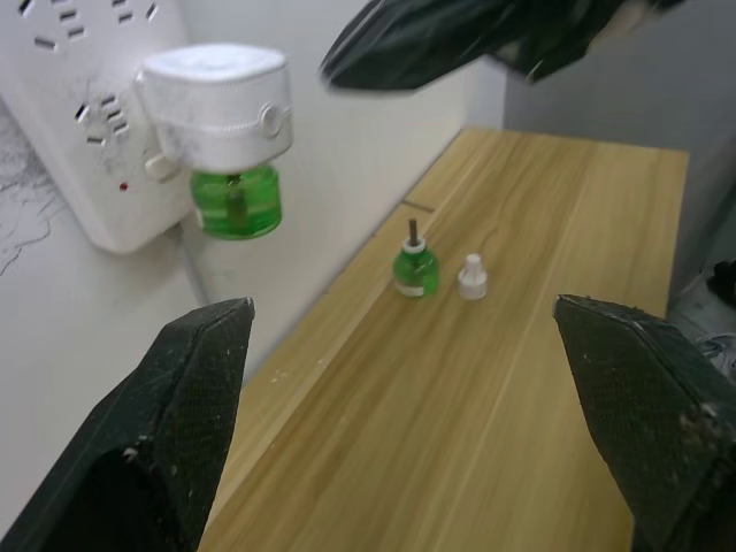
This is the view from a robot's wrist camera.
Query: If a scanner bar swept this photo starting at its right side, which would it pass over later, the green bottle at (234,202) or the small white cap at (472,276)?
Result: the green bottle
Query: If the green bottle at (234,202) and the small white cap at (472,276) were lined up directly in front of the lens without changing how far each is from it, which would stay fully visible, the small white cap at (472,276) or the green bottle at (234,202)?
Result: the green bottle
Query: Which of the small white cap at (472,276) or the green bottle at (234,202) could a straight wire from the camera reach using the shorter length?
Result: the green bottle
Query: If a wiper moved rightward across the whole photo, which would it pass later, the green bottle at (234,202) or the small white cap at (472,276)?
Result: the small white cap
